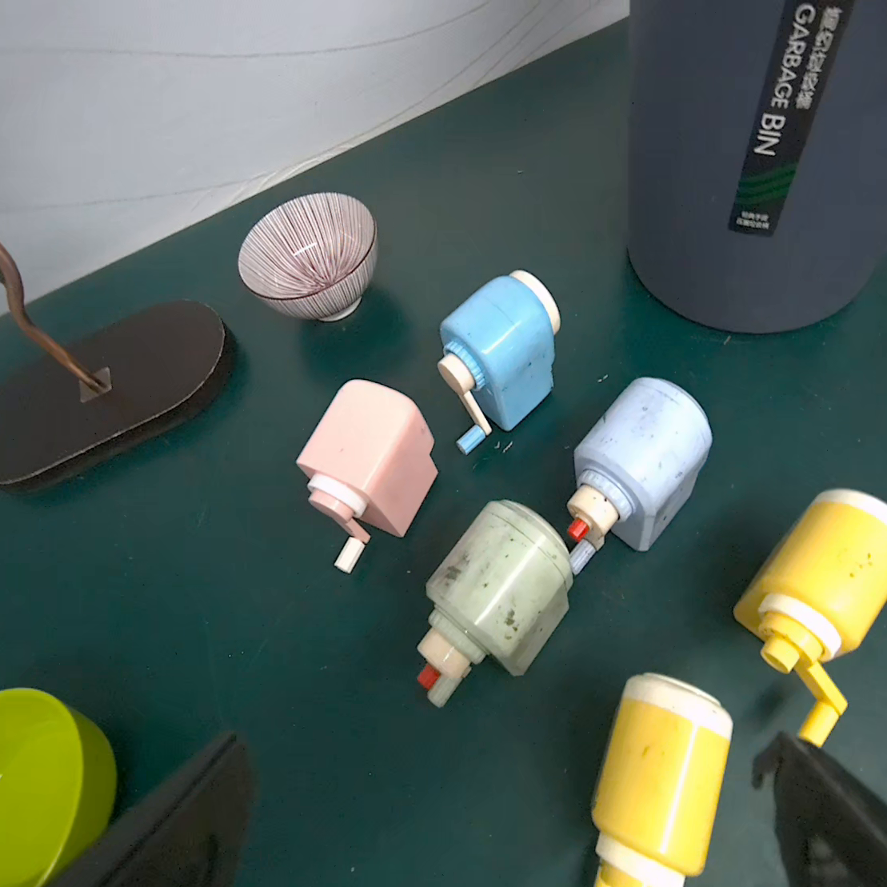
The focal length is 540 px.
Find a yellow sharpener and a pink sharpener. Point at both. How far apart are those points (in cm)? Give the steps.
Yellow sharpener: pixel (669, 745), depth ≈ 21.5 cm
Pink sharpener: pixel (365, 461), depth ≈ 30.2 cm
Gap across the image ≈ 17.9 cm
Depth gap = 30.2 - 21.5 = 8.7 cm
Distance = sqrt(gap across the image^2 + depth gap^2) = sqrt(17.9^2 + 8.7^2) = 19.9 cm
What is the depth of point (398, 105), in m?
0.58
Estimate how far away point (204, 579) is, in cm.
36.7
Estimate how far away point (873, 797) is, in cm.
7.3
